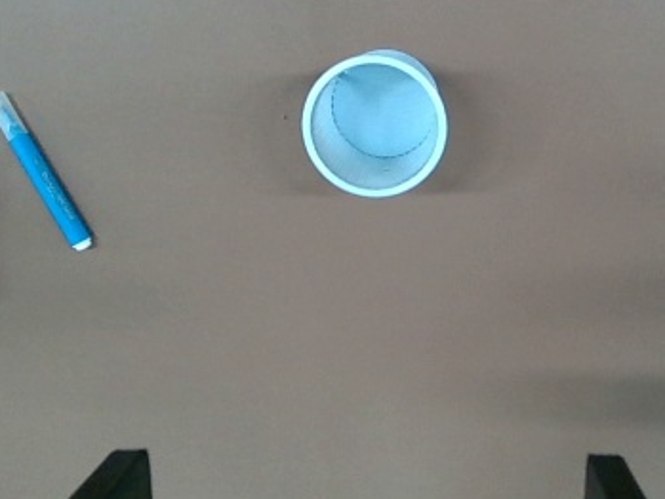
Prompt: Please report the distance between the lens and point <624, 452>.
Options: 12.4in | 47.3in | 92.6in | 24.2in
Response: 24.2in

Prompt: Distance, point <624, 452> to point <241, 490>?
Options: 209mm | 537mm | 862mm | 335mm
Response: 335mm

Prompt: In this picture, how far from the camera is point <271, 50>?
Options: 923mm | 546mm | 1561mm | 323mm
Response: 546mm

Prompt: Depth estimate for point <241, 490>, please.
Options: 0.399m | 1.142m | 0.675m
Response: 0.675m

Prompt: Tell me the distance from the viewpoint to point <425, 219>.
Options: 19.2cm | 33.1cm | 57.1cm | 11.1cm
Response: 57.1cm

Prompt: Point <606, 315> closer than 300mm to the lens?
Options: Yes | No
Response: No

